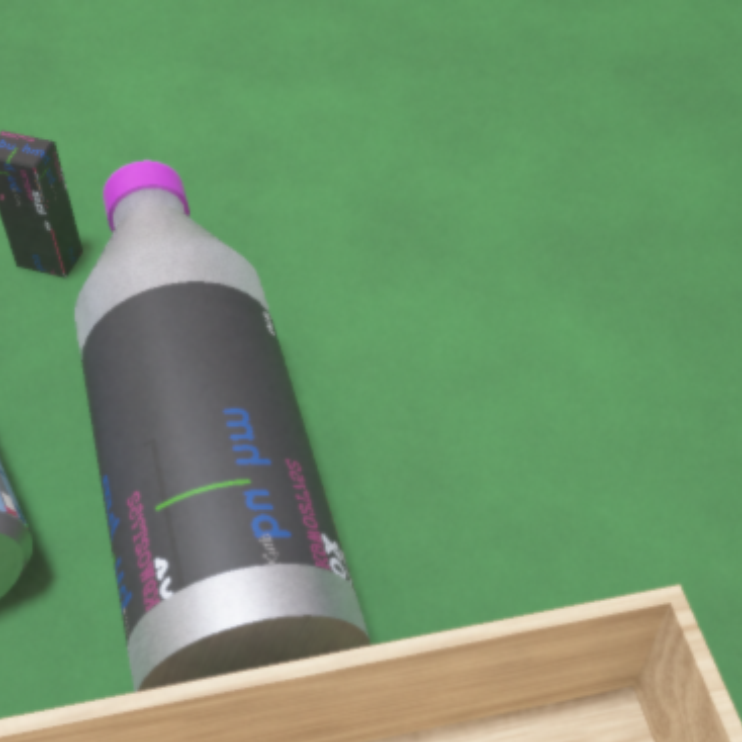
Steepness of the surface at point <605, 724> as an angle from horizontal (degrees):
0
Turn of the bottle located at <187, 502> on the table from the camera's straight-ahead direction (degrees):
17
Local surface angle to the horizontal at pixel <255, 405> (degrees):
31
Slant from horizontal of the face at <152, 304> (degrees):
11
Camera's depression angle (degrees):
51
